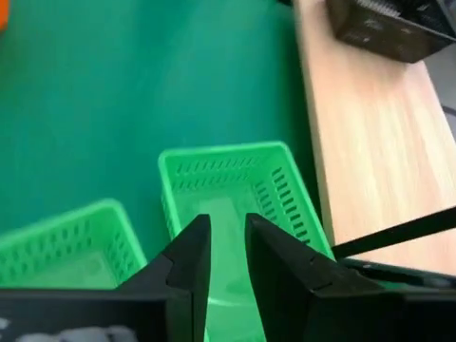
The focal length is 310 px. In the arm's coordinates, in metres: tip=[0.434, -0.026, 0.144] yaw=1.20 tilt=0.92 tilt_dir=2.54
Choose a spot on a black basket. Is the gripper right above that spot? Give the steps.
Black basket: pixel (403, 28)
Where the gripper would land: (154, 293)
Error right in the image ≈ 0.248 m
Error up in the image ≈ 0.282 m
Image right, in the arm's axes = (cos(yaw), sin(yaw)) = (cos(1.20), sin(1.20)) = (0.362, 0.932)
Image up, in the arm's axes = (-sin(yaw), cos(yaw)) = (-0.932, 0.362)
Move = error right * image right + error up * image up = 0.248 * (0.362, 0.932) + 0.282 * (-0.932, 0.362) = (-0.173, 0.333) m
New position = tip + move = (0.434, -0.026) + (-0.173, 0.333) = (0.261, 0.307) m
Length of the move = sqrt((-0.173)^2 + 0.333^2) = 0.375 m
Lined up (within 0.02 m)? 0.375 >= 0.02, so no
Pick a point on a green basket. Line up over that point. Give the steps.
Green basket: pixel (226, 181)
Where the gripper would land: (154, 293)
Error right in the image ≈ 0.056 m
Error up in the image ≈ 0.096 m
Image right, in the arm's axes = (cos(yaw), sin(yaw)) = (cos(1.20), sin(1.20)) = (0.362, 0.932)
Image up, in the arm's axes = (-sin(yaw), cos(yaw)) = (-0.932, 0.362)
Move = error right * image right + error up * image up = 0.056 * (0.362, 0.932) + 0.096 * (-0.932, 0.362) = (-0.069, 0.087) m
New position = tip + move = (0.434, -0.026) + (-0.069, 0.087) = (0.365, 0.061) m
Length of the move = sqrt((-0.069)^2 + 0.087^2) = 0.111 m
Lined up to begin with (within 0.02 m)? 0.111 >= 0.02, so no
